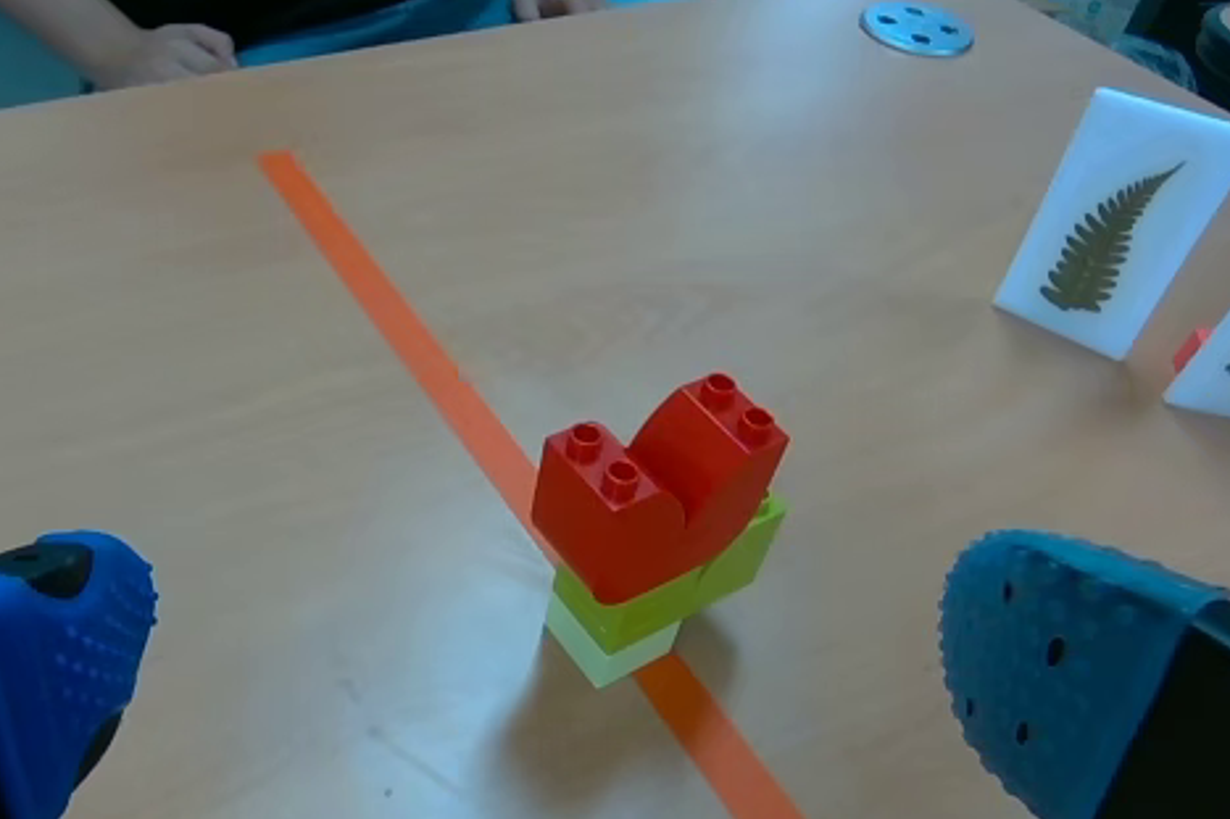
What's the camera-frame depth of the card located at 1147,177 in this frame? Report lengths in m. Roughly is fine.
Roughly 0.43 m.
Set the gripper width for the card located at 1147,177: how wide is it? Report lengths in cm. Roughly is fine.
Roughly 6 cm.
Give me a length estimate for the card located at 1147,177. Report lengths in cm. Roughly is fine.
Roughly 11 cm.
